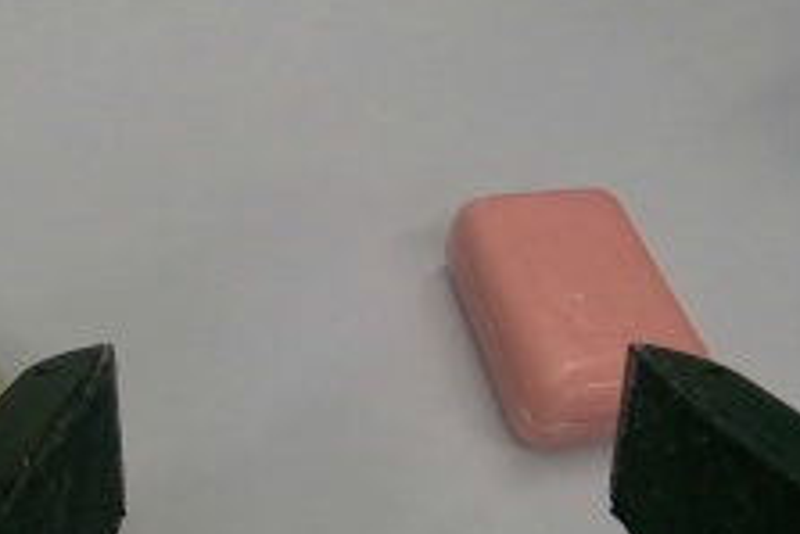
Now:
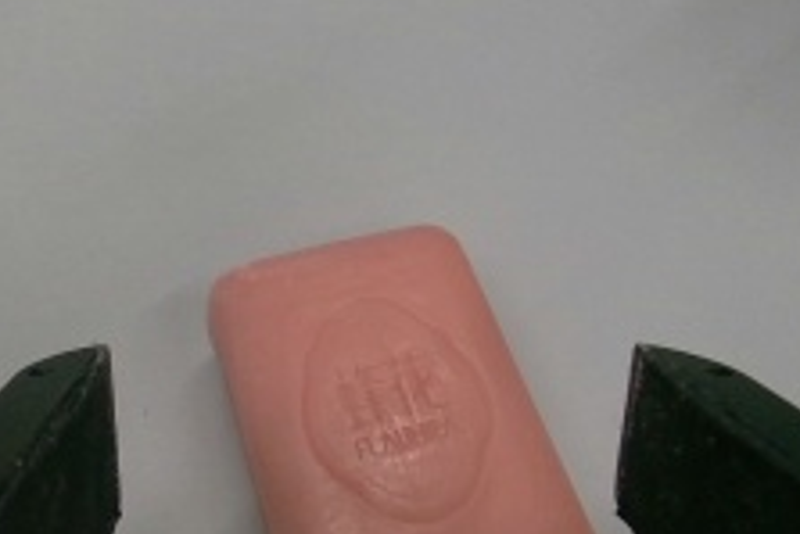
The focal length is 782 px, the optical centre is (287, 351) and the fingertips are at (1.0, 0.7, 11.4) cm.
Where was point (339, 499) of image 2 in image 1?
[555, 323]
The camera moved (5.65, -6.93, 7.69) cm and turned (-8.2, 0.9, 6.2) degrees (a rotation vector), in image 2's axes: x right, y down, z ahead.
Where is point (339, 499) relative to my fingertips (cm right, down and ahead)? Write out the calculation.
Same point in image 1: (555, 323)
Lens distortion: small
With the camera's turn undone = (555, 323) rotated by (8.2, -0.9, -6.2) degrees = (535, 181)
Shift in y = 181 - 499 = -318 px
Pixels from centre = 181 - 351 = -170 px
Depth = (focal length * move down - pixels from centre * move ahead) / shift = (782 * (-6.93) - (-170) * 7.69) / (-318) = (-5419.26 - (-1307.3)) / (-318) = -4111.96 / (-318) = 12.9 cm
Right of the camera = (x - centre x) * depth / focal length = (339 - 287) * 12.9 / 782 = 0.9 cm
Down from the camera = (y - centre y) * depth / focal length = (499 - 351) * 12.9 / 782 = 2.4 cm
From the fingertips = (right, down, depth) - fingertips = (0.9, 2.4, 12.9) - (1.0, 0.7, 11.4) = (-0.1, 1.7, 1.5) cm
Between the fingers? no
